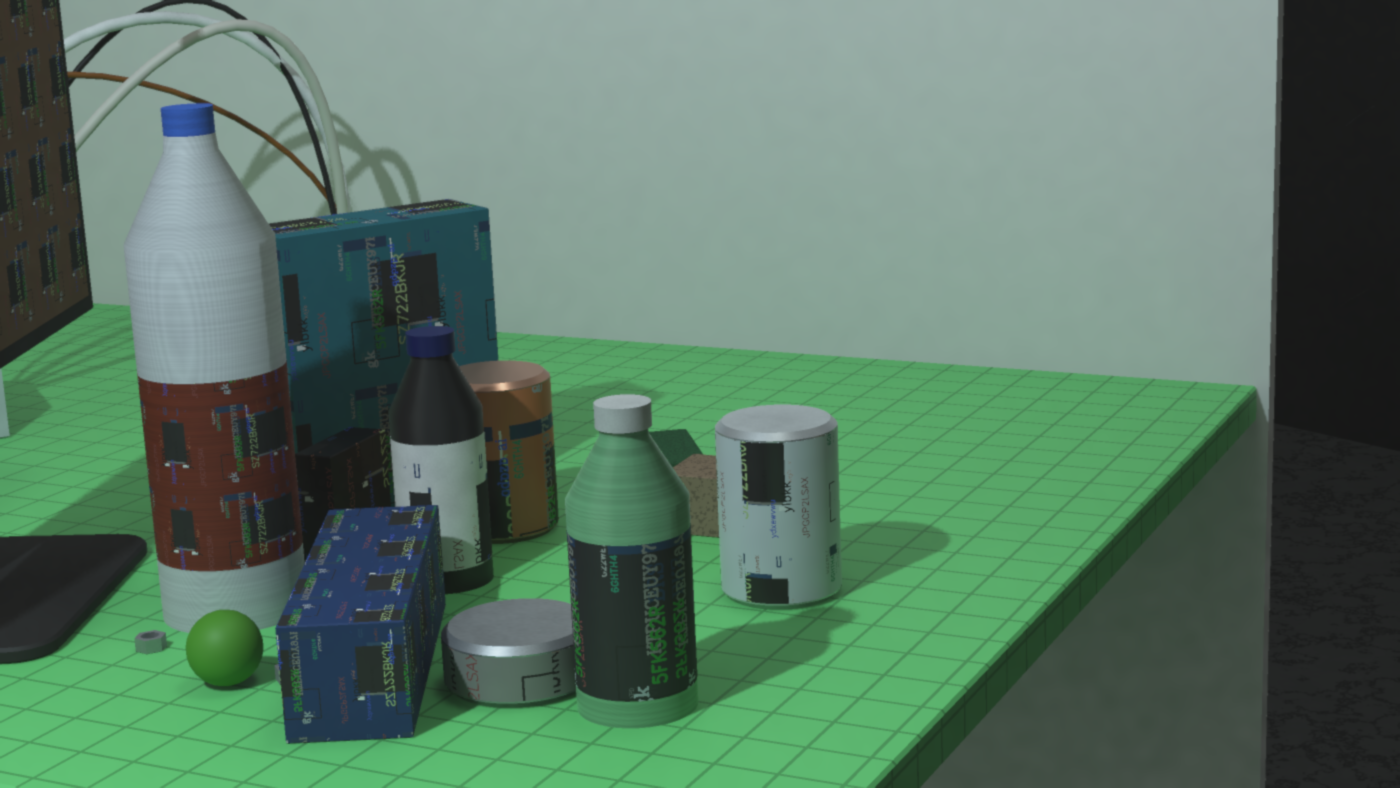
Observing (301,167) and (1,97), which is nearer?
(1,97)

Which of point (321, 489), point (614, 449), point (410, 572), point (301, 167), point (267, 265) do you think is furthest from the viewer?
point (301, 167)

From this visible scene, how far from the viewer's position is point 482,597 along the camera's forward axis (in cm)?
136.6

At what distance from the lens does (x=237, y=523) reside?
51.41 inches

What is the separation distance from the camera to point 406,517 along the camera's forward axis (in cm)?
131.4

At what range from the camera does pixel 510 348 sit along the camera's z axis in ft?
6.684

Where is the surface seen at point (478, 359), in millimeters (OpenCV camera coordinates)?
(-158, -25, 1568)

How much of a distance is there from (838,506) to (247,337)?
36.5 centimetres

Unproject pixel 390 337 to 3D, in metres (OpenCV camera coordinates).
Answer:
(-0.214, -0.039, 1.526)

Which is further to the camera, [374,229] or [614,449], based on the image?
[374,229]

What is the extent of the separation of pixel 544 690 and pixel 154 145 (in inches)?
48.29

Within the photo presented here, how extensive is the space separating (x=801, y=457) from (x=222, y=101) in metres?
1.090

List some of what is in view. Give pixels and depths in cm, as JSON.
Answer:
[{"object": "ball", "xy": [224, 647], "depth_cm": 121.6}, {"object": "nut", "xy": [150, 642], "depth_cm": 129.2}]

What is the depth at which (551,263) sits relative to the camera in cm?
206.3

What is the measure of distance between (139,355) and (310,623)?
24.8cm

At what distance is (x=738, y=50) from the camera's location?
192.6cm

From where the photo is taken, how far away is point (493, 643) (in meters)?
1.187

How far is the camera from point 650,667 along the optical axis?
3.766 ft
